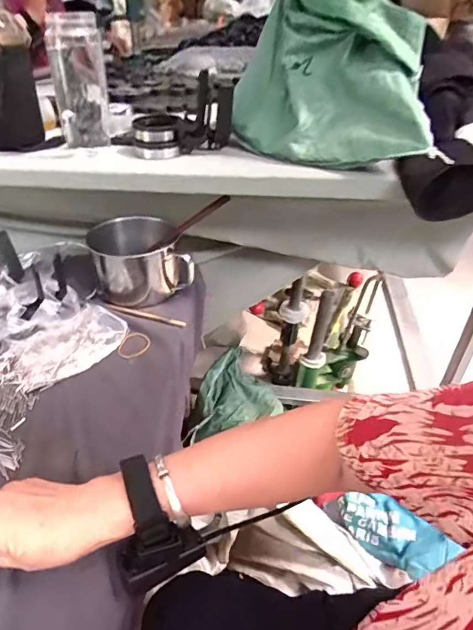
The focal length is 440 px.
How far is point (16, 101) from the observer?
24.86 inches

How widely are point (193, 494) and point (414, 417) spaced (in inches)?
6.60

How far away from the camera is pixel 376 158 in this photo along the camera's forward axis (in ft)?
1.803

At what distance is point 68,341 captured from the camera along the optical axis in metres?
0.562

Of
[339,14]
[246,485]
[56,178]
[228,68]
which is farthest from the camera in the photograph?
[228,68]

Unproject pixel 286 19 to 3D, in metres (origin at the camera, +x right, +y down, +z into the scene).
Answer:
(0.054, -0.346, 0.577)

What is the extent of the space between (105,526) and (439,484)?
230 mm

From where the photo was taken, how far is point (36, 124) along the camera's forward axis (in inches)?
26.18

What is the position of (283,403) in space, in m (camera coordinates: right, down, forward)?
(0.101, 0.202, 0.974)

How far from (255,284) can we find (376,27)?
0.443 m

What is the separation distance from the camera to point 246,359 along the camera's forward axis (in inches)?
51.12

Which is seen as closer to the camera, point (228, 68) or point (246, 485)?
point (246, 485)

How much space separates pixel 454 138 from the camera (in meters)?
0.599

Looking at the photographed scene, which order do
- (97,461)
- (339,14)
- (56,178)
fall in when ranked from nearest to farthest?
1. (97,461)
2. (339,14)
3. (56,178)

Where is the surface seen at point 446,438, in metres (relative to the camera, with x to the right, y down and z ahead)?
(0.118, 0.072, 0.258)

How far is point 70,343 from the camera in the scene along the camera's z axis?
56.1 cm

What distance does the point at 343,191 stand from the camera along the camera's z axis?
0.574 meters

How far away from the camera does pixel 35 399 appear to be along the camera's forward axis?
1.592 feet

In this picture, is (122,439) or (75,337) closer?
(122,439)

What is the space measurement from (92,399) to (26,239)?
461 mm

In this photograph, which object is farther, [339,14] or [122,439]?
[339,14]

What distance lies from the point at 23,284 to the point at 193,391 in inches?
18.62

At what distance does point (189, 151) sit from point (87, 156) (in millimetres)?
144
